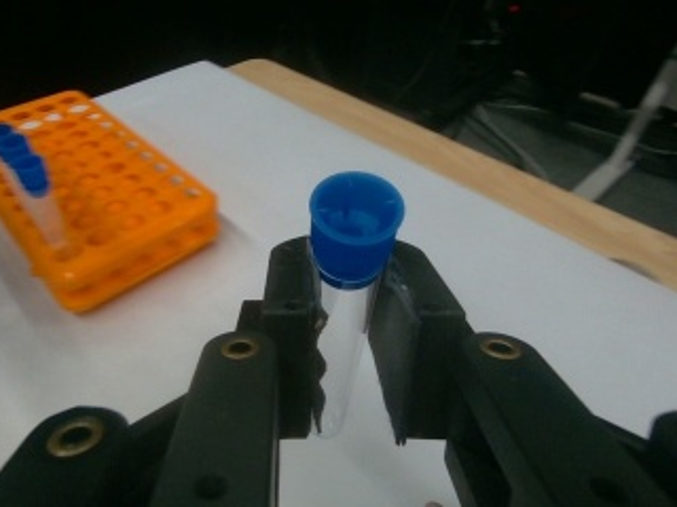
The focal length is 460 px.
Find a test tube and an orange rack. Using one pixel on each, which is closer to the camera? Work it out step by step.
Test tube: pixel (356, 199), depth ≈ 7.9 cm
Orange rack: pixel (138, 210), depth ≈ 32.1 cm
Depths: 7.9 < 32.1
Closer to the camera: test tube
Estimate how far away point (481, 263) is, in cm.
35.3
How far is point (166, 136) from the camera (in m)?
0.484
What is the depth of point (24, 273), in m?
0.341
